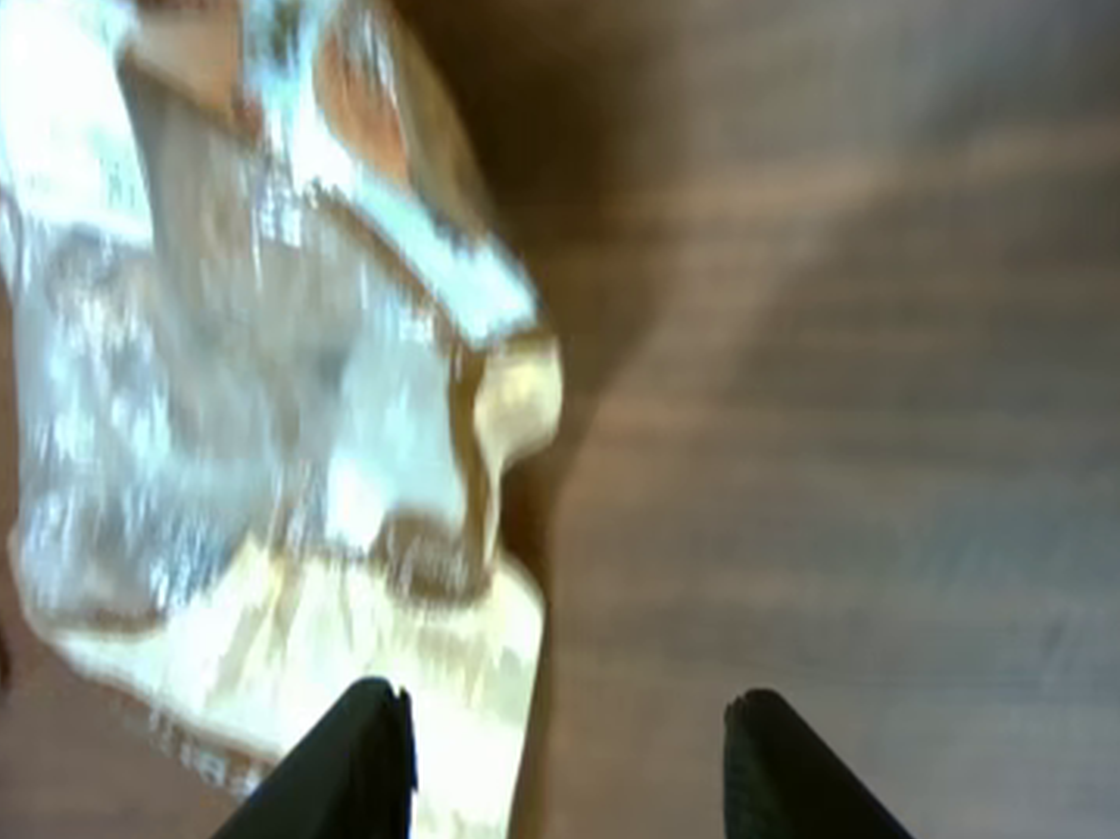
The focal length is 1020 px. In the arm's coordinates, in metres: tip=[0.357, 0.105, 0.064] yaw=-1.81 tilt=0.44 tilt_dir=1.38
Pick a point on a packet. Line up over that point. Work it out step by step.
Packet: at (291, 382)
Where the gripper would land: (794, 408)
Error right in the picture: about -0.079 m
Error up in the picture: about -0.003 m
Picture right, in the arm's axes = (cos(yaw), sin(yaw)) = (cos(-1.81), sin(-1.81)) = (-0.237, -0.972)
Picture up, in the arm's axes = (-sin(yaw), cos(yaw)) = (0.972, -0.237)
Move = error right * picture right + error up * picture up = -0.079 * (-0.237, -0.972) + (-0.003) * (0.972, -0.237) = (0.016, 0.077) m
New position = tip + move = (0.357, 0.105) + (0.016, 0.077) = (0.373, 0.182) m
Length of the move = sqrt(0.016^2 + 0.077^2) = 0.079 m
Lined up before the move (within 0.02 m)? 0.079 >= 0.02, so no
